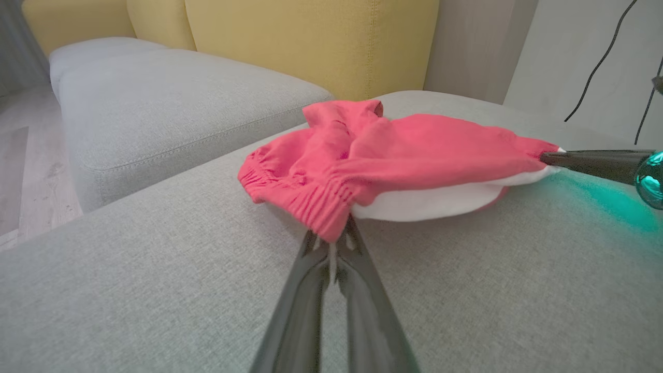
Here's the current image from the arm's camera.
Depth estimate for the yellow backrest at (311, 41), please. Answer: Around 0.685 metres.
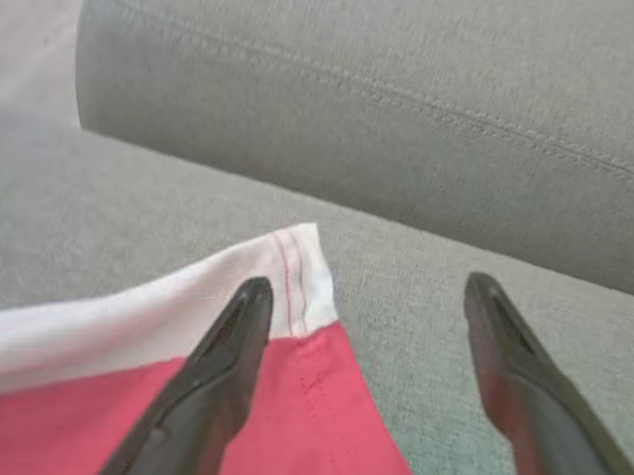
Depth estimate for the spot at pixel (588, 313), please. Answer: Around 0.192 metres.
